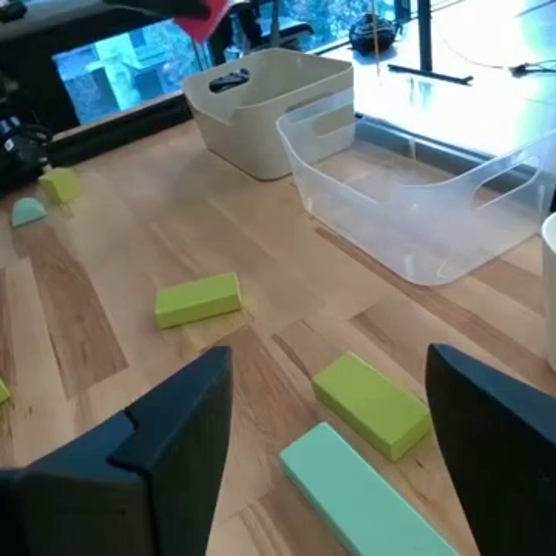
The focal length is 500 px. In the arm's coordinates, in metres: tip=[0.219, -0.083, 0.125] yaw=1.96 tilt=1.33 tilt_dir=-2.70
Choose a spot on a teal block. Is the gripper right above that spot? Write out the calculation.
Teal block: pixel (379, 525)
Going straight down, the gripper lands: below the image
Error right in the image ~ 0.002 m
Error up in the image ~ 0.033 m
Image right, in the arm's axes = (cos(yaw), sin(yaw)) = (cos(1.96), sin(1.96)) = (-0.379, 0.925)
Image up, in the arm's axes = (-sin(yaw), cos(yaw)) = (-0.925, -0.379)
Move = error right * image right + error up * image up = 0.002 * (-0.379, 0.925) + 0.033 * (-0.925, -0.379) = (-0.031, -0.011) m
New position = tip + move = (0.219, -0.083) + (-0.031, -0.011) = (0.188, -0.094) m
Length of the move = sqrt((-0.031)**2 + (-0.011)**2) = 0.033 m
Lined up (within 0.02 m)? 0.033 >= 0.02, so no
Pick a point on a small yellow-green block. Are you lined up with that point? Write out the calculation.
Small yellow-green block: pixel (190, 301)
Going straight down, the gripper lands: below the image
Error right in the image ~ -0.107 m
Error up in the image ~ 0.206 m
Image right, in the arm's axes = (cos(yaw), sin(yaw)) = (cos(1.96), sin(1.96)) = (-0.379, 0.925)
Image up, in the arm's axes = (-sin(yaw), cos(yaw)) = (-0.925, -0.379)
Move = error right * image right + error up * image up = -0.107 * (-0.379, 0.925) + 0.206 * (-0.925, -0.379) = (-0.150, -0.177) m
New position = tip + move = (0.219, -0.083) + (-0.150, -0.177) = (0.069, -0.260) m
Length of the move = sqrt((-0.150)**2 + (-0.177)**2) = 0.232 m
Lined up (within 0.02 m)? 0.232 >= 0.02, so no
